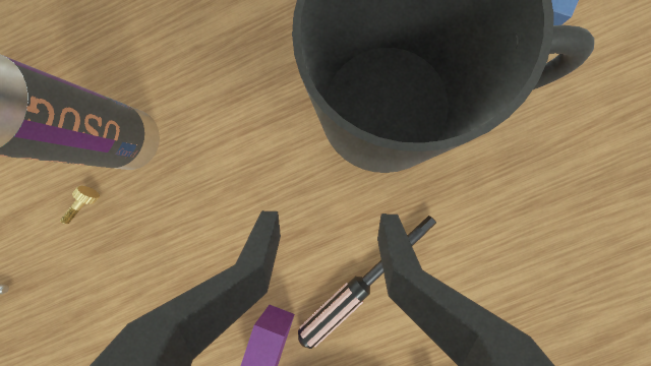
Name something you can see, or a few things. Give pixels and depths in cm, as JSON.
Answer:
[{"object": "bottle", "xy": [69, 122], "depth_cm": 14.1}, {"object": "mug", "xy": [425, 70], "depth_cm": 18.7}, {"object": "screwdriver", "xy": [348, 298], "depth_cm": 17.5}, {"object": "bolt", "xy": [81, 197], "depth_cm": 19.6}, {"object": "block", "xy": [268, 338], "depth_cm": 16.3}]

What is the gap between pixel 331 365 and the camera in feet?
0.619

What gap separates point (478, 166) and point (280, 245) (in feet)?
0.478

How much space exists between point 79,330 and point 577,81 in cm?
39.2

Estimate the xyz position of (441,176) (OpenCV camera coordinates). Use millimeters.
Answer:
(79, -4, 187)

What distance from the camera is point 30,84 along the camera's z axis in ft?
0.408

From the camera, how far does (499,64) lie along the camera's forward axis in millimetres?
120

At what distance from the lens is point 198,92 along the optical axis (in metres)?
0.205

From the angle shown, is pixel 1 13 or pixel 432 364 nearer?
pixel 432 364

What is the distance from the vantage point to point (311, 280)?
0.630ft

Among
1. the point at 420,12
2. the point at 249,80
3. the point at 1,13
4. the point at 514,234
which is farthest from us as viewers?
the point at 1,13

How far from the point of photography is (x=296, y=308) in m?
0.192

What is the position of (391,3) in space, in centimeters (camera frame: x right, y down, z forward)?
(3.5, -9.5, 14.6)

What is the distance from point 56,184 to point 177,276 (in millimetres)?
120

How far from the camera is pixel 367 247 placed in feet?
0.621

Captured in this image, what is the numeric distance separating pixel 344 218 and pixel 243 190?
2.95 inches

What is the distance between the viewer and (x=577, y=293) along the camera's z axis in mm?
176

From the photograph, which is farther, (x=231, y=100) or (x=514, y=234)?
(x=231, y=100)
